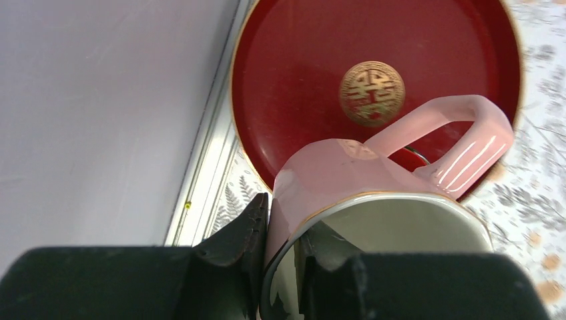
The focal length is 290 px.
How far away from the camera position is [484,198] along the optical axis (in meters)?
0.34

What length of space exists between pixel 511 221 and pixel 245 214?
1.215 ft

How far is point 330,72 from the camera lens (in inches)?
12.17

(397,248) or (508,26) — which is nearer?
(397,248)

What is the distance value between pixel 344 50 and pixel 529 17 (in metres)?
0.20

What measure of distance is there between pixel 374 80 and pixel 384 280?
30.9 centimetres

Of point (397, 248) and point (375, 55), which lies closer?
point (397, 248)

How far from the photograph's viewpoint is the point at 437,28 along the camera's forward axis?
30.5 centimetres

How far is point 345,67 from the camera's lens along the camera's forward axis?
1.012 ft

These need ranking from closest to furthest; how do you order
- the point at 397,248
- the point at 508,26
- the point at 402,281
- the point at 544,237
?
the point at 402,281, the point at 397,248, the point at 508,26, the point at 544,237

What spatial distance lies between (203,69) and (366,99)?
0.18m

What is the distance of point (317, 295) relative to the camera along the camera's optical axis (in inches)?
2.07

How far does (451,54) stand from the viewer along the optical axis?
30.8cm

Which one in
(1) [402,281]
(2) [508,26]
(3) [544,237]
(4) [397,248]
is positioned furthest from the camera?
(3) [544,237]

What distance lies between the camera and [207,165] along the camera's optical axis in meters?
0.37

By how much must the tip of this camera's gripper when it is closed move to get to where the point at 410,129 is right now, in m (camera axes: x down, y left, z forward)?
(-0.036, -0.066, -0.003)

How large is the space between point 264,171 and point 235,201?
2.08 inches

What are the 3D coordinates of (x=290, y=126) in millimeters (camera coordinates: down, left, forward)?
(-40, -7, 317)

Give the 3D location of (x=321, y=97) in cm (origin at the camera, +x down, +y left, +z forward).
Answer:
(-7.1, -4.0, 31.3)

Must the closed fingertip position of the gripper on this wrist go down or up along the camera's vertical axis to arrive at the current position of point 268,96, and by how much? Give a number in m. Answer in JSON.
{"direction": "up", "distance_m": 0.091}

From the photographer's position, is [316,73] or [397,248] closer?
[397,248]

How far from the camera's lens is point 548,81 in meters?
0.32

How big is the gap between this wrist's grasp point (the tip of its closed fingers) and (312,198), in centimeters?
5.0

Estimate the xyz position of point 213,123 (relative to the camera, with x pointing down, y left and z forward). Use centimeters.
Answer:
(-5.1, 8.9, 36.4)

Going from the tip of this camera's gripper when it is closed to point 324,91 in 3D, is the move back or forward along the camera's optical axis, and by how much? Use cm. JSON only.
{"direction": "forward", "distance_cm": 16.2}

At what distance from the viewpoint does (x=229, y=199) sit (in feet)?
1.08

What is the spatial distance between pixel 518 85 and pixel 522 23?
3.05 inches
